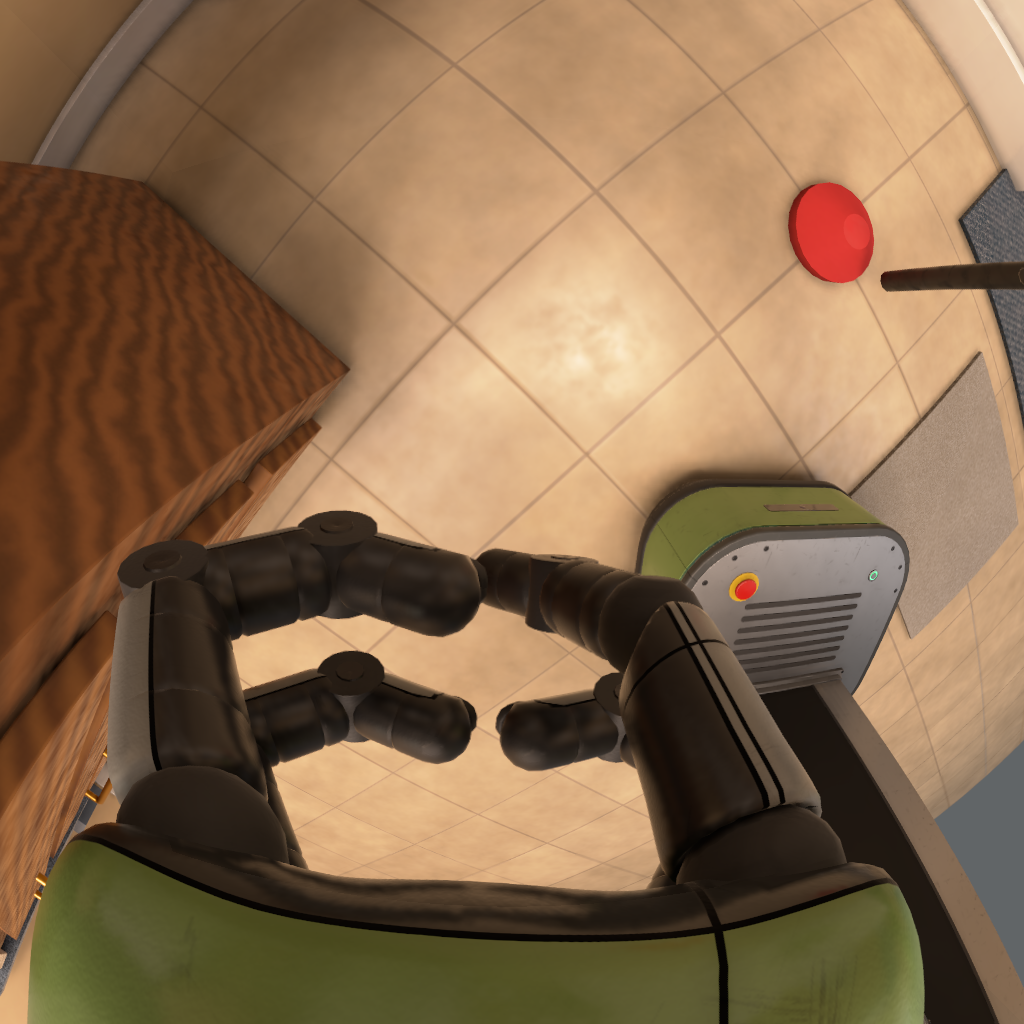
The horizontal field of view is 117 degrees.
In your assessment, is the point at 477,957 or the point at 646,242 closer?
the point at 477,957

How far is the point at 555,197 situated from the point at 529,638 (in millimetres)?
791

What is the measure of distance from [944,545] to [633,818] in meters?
1.185

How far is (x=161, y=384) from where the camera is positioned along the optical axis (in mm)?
344

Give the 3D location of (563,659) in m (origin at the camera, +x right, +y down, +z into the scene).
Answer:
(0.107, 0.305, 1.005)

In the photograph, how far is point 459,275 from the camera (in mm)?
686

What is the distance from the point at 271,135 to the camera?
562 mm

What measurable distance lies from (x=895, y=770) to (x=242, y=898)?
2.828ft

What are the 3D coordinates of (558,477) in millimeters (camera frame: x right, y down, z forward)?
(77, -57, 833)

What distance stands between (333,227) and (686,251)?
54.2cm

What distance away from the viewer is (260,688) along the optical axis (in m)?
0.097

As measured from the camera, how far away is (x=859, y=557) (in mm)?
638

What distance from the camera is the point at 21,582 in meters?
0.159

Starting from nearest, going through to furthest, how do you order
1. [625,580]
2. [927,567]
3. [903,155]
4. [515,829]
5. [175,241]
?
[625,580], [175,241], [903,155], [927,567], [515,829]

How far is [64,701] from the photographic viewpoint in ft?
0.649

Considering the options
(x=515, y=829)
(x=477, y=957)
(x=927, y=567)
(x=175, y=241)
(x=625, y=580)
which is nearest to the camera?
(x=477, y=957)

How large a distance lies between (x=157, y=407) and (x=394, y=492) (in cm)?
51.6

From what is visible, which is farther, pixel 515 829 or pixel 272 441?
pixel 515 829

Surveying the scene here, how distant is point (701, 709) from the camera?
5.4 centimetres

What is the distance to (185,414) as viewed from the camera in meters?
0.349

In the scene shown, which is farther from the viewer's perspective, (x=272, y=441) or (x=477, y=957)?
(x=272, y=441)

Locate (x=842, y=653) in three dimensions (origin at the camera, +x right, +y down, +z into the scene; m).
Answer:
(0.578, 0.248, 0.724)

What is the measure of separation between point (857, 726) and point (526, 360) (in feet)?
2.613
